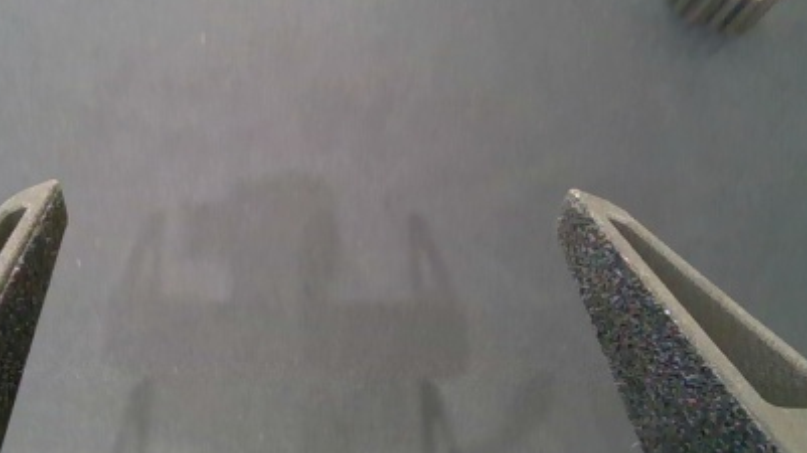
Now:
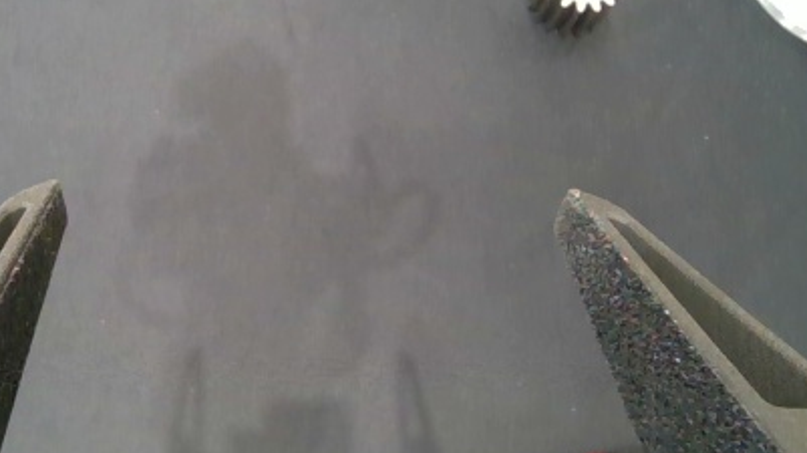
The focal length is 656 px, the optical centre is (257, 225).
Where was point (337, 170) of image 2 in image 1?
[411, 136]
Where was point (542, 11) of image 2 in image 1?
[685, 1]
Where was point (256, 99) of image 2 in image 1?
[324, 44]
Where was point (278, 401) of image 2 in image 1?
[291, 410]
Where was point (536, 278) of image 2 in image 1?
hidden
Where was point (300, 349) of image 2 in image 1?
[332, 346]
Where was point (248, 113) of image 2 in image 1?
[312, 58]
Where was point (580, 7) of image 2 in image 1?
out of view
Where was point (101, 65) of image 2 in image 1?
out of view
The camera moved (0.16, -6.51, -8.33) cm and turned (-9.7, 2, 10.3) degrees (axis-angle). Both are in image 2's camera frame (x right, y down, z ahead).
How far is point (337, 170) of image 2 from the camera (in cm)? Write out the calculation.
Same point in image 1: (411, 136)
Lens distortion: small
Without the rotation = (411, 136) rotated by (9.7, -2, -10.3) degrees = (364, -5)
Parallax in y = -5 - 170 = -175 px
Pixels from centre = -5 - 225 = -230 px
Depth = (focal length * move down - pixels from centre * move ahead) / parallax = (656 * (-6.51) - (-230) * (-8.33)) / (-175) = (-4270.56 - 1915.9) / (-175) = -6186.46 / (-175) = 35.4 cm
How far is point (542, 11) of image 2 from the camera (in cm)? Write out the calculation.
Same point in image 1: (685, 1)
Lens distortion: small
Without the rotation = (685, 1) rotated by (9.7, -2, -10.3) degrees = (629, -203)
Parallax in y = -203 - 11 = -214 px
Pixels from centre = -203 - 225 = -428 px
Depth = (focal length * move down - pixels from centre * move ahead) / parallax = (656 * (-6.51) - (-428) * (-8.33)) / (-214) = (-4270.56 - 3565.24) / (-214) = -7835.8 / (-214) = 36.6 cm
